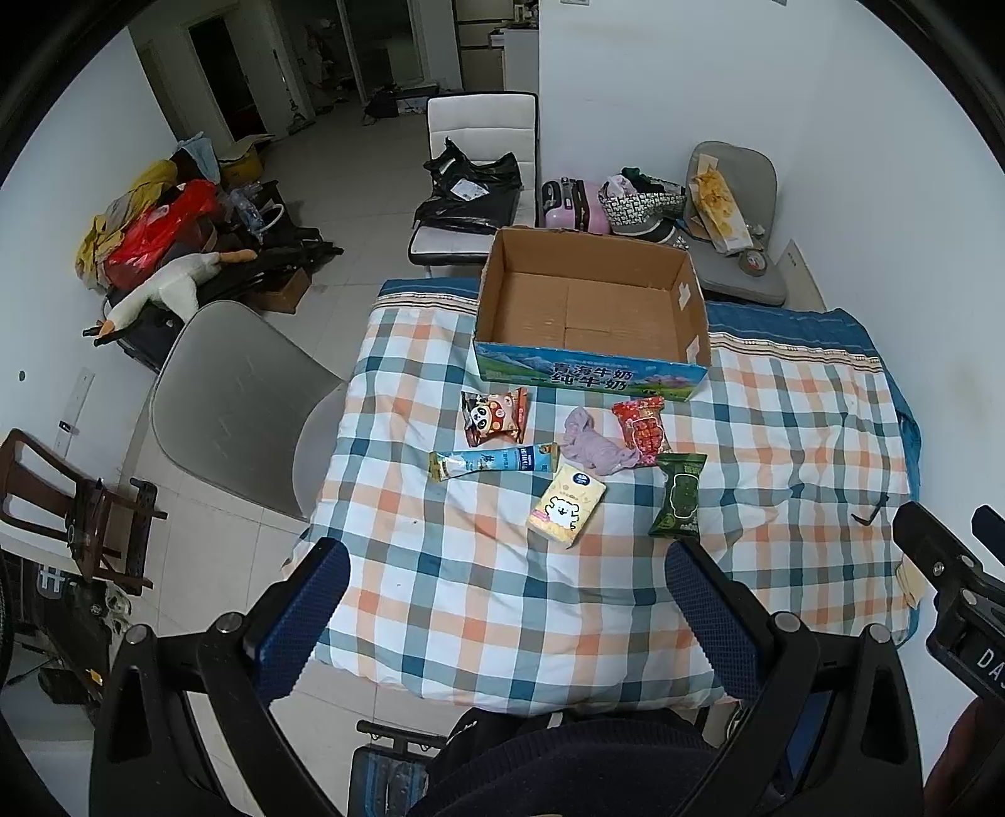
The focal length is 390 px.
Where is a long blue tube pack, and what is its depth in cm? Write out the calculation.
Position in the image: (492, 462)
Opposite edges: (429, 466), (559, 457)
Size in the image = √((559 - 429)² + (466 - 457)²) = 130 px
True size ≈ 18.7 cm
Depth = focal length × true size / size in the image = 390 × 18.7 / 130 = 56.1 cm
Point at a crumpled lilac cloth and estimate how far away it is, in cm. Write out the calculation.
Position in the image: (593, 442)
Opposite edges: (564, 426), (621, 470)
Size in the image = √((621 - 564)² + (470 - 426)²) = 72 px
True size ≈ 10.4 cm
Depth = focal length × true size / size in the image = 390 × 10.4 / 72 = 56.3 cm
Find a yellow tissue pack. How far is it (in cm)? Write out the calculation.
Position in the image: (568, 513)
Opposite edges: (547, 538), (585, 472)
Size in the image = √((585 - 547)² + (538 - 472)²) = 76 px
True size ≈ 10.1 cm
Depth = focal length × true size / size in the image = 390 × 10.1 / 76 = 51.8 cm
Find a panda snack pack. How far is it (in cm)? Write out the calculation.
Position in the image: (492, 415)
Opposite edges: (463, 420), (526, 414)
Size in the image = √((526 - 463)² + (420 - 414)²) = 63 px
True size ≈ 9.5 cm
Depth = focal length × true size / size in the image = 390 × 9.5 / 63 = 58.8 cm
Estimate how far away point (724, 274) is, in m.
1.138
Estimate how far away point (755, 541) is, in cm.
48.8
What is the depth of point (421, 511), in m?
0.527
